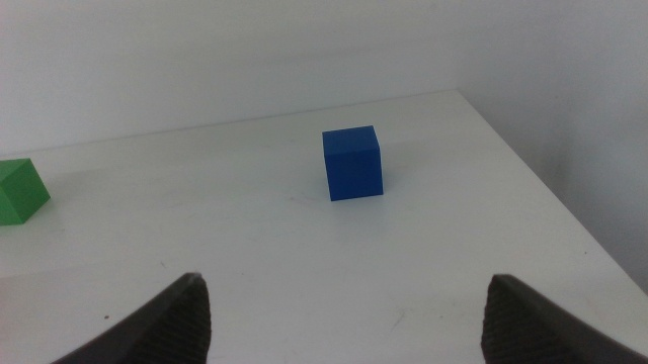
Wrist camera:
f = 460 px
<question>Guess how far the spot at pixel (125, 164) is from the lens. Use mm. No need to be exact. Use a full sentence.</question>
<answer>From the lens, the spot at pixel (125, 164) is about 561 mm away.</answer>
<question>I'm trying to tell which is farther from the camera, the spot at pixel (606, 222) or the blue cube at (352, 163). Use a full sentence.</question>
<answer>Ranking the spot at pixel (606, 222) and the blue cube at (352, 163) by depth, the farther comes out as the spot at pixel (606, 222).</answer>
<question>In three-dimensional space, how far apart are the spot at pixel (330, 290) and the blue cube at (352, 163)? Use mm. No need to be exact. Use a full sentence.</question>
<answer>Going straight from the spot at pixel (330, 290) to the blue cube at (352, 163) covers 126 mm.</answer>
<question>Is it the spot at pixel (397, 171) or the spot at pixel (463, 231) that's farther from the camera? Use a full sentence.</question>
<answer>Between the spot at pixel (397, 171) and the spot at pixel (463, 231), the object deeper in the scene is the spot at pixel (397, 171).</answer>
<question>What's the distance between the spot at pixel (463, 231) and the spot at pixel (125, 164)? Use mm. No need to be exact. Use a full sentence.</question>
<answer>The spot at pixel (463, 231) and the spot at pixel (125, 164) sit about 407 mm from each other.</answer>
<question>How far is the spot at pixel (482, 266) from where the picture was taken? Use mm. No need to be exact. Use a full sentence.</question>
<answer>The depth of the spot at pixel (482, 266) is 339 mm.</answer>
